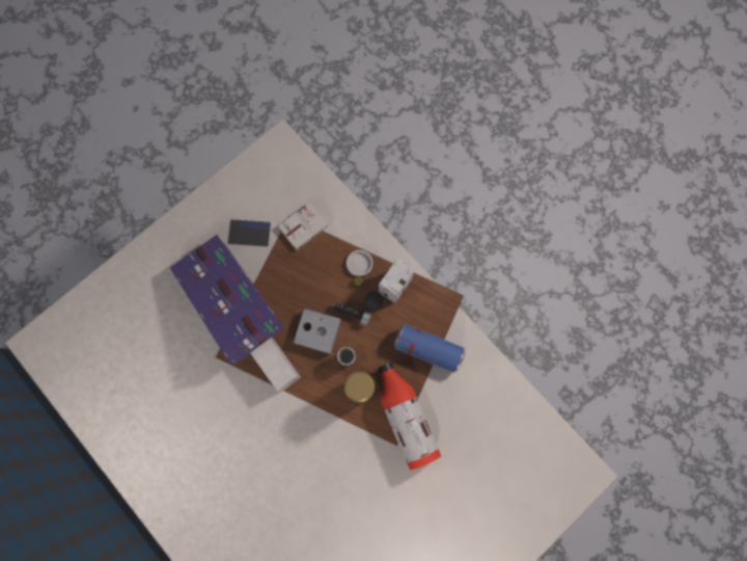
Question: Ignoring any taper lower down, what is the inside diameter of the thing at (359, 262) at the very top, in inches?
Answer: Approximately 2 inches

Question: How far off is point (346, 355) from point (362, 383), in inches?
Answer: Approximately 6 inches

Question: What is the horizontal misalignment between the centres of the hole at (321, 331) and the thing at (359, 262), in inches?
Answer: Approximately 6 inches

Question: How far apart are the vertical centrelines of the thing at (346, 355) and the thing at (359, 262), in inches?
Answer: Approximately 8 inches

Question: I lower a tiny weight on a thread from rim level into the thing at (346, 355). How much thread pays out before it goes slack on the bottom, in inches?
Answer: Approximately 2 inches

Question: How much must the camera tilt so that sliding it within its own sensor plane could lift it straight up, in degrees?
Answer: Approximately 78 degrees

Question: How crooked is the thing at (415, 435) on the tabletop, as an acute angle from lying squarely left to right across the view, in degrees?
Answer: Approximately 67 degrees

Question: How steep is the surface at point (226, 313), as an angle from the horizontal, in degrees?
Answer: Approximately 16 degrees

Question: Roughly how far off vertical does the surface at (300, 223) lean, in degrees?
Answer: Approximately 90 degrees

